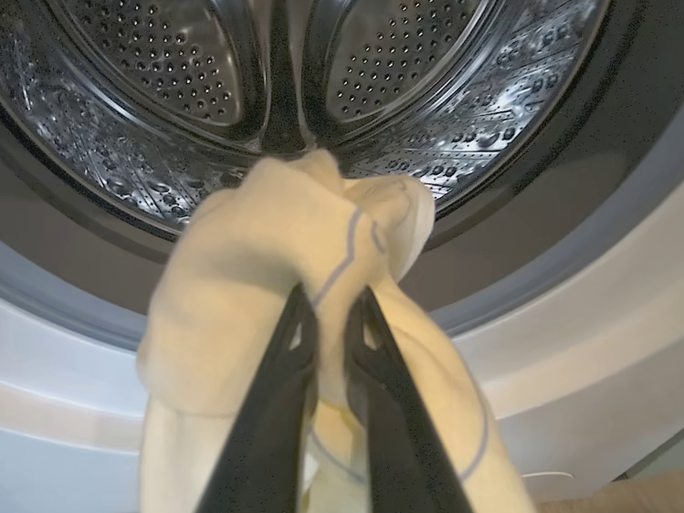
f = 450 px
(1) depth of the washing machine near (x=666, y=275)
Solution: About 237 mm from the camera.
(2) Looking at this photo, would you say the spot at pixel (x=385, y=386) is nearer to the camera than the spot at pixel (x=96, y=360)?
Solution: yes
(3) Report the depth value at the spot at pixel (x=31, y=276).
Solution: Depth: 191 mm.
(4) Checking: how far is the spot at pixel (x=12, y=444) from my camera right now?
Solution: Roughly 258 mm from the viewpoint.
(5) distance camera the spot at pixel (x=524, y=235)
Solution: It's roughly 226 mm from the lens.
